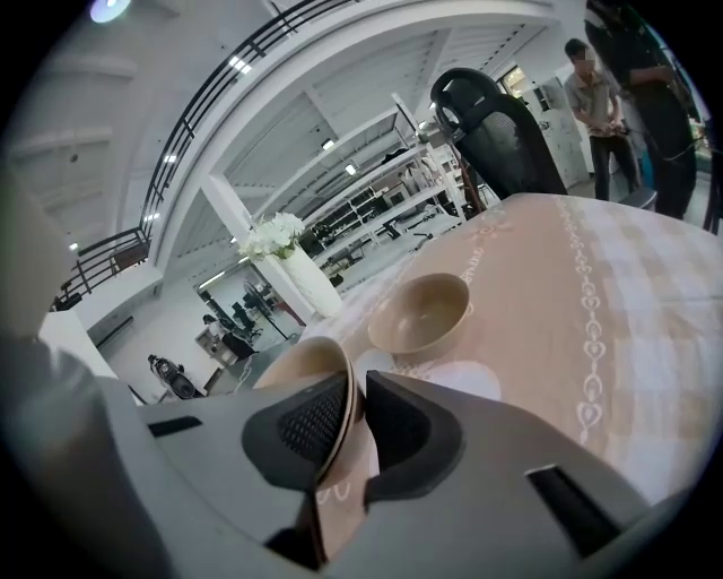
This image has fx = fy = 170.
viewer distance to the point at (281, 136)	6ft
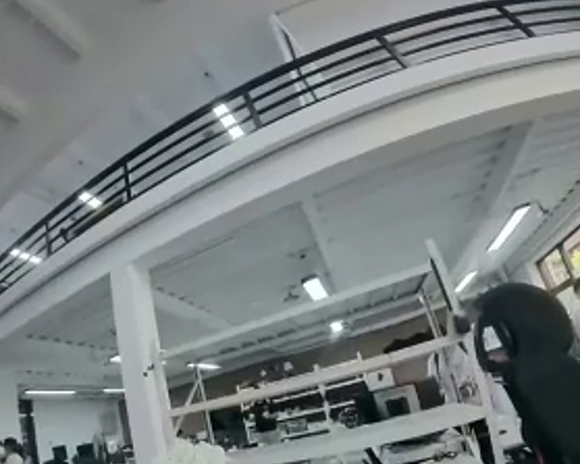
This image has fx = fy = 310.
viewer distance to the point at (202, 107)	9ft
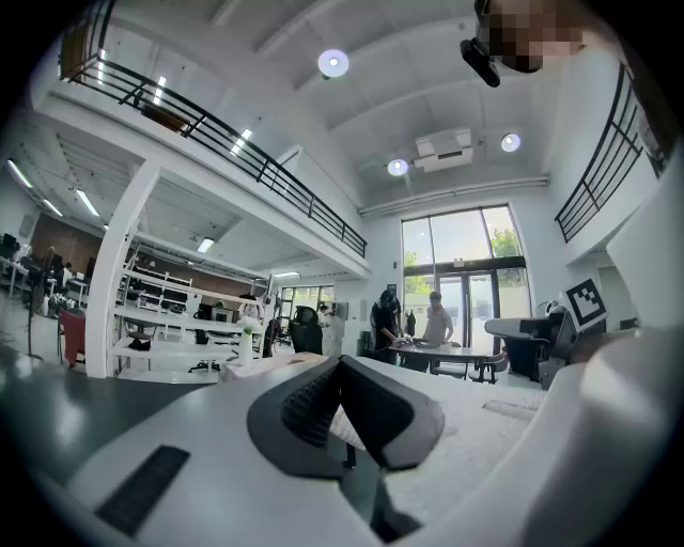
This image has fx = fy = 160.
viewer distance to the point at (390, 327)	7ft
